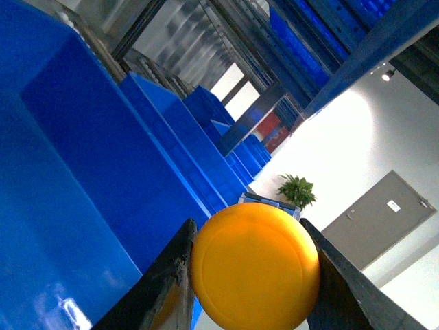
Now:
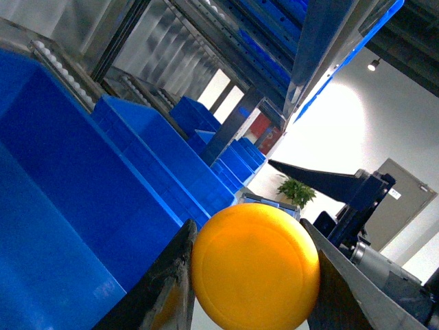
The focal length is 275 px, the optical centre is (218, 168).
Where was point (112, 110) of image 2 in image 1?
[138, 88]
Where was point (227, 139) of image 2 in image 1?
[243, 132]
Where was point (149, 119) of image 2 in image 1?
[170, 103]
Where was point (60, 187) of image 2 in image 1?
[83, 159]
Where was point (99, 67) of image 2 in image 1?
[120, 46]
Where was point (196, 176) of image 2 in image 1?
[210, 165]
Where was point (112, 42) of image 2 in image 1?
[136, 21]
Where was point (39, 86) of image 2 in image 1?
[72, 53]
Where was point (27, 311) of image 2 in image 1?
[49, 280]
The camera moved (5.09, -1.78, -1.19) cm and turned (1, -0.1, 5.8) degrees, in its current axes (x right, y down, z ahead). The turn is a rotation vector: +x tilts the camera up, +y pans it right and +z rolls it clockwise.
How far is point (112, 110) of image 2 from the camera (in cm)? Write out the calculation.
Match in image 1: (138, 88)
Lens distortion: small
Without the rotation = (138, 88) rotated by (-1, 0.1, -5.8) degrees = (131, 102)
Shift in x = 131 − 112 = 19 px
Pixels from centre = 131 − 218 = -87 px
Depth = (focal length × move right − pixels from centre × move ahead) / shift = (275 × 5.09 − (-87) × (-1.19)) / 19 = (1399.75 − 103.53) / 19 = 1296.22 / 19 = 68.2 cm
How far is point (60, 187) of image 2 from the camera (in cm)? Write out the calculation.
Match in image 1: (83, 159)
Lens distortion: small
Without the rotation = (83, 159) rotated by (-1, 0.1, -5.8) degrees = (84, 177)
Shift in x = 84 − 60 = 24 px
Pixels from centre = 84 − 218 = -134 px
Depth = (focal length × move right − pixels from centre × move ahead) / shift = (275 × 5.09 − (-134) × (-1.19)) / 24 = (1399.75 − 159.46) / 24 = 1240.29 / 24 = 51.7 cm
